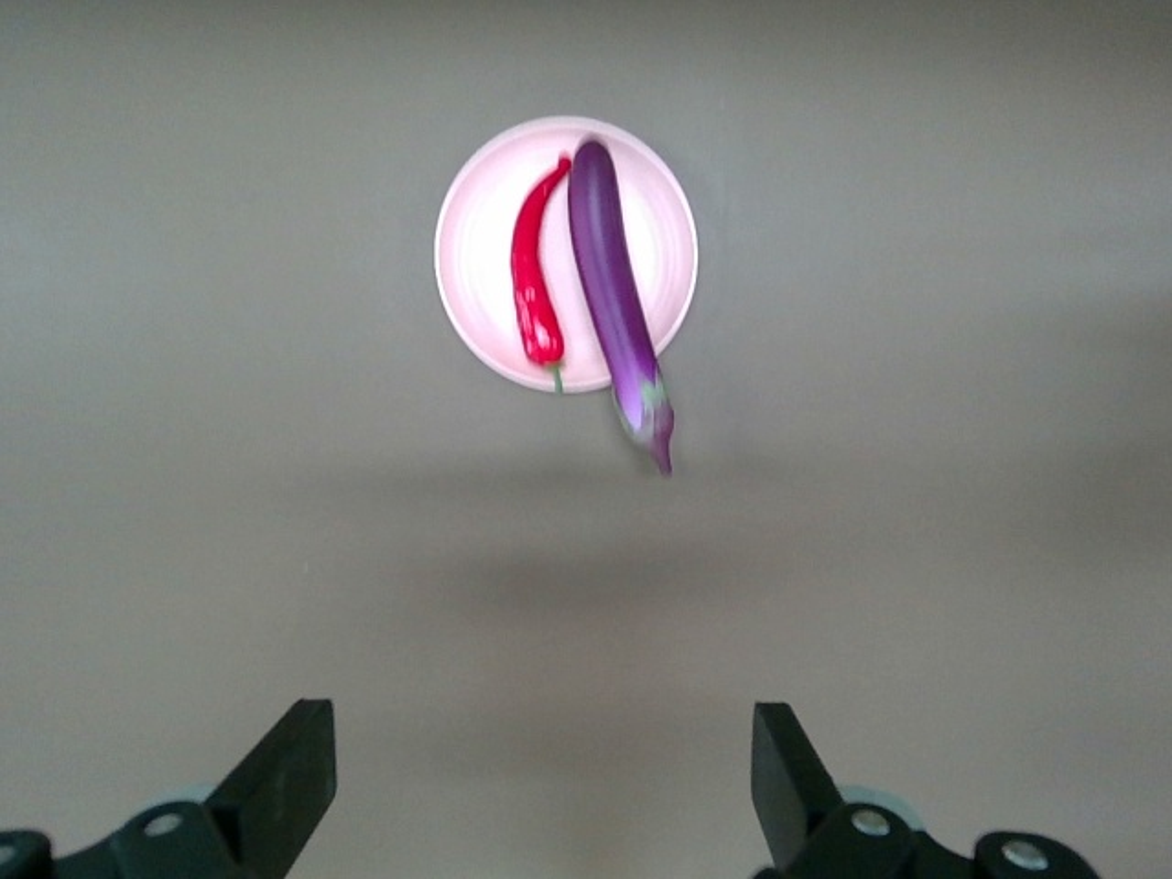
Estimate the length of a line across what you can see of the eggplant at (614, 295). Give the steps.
Actual size: about 23.7 cm
Opposite edges: (578, 145), (654, 461)
Size in the image = sqrt((654 - 578)^2 + (461 - 145)^2) = 325 px
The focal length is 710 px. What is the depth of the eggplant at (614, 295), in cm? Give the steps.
Depth = focal length * actual size / size in the image = 710 * 23.7 / 325 = 51.8 cm
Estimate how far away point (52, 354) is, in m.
0.56
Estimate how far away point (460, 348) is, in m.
0.56
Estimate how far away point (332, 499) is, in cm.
58.2
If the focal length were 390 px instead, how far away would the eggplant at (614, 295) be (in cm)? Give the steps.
Depth = focal length * actual size / size in the image = 390 * 23.7 / 325 = 28.4 cm
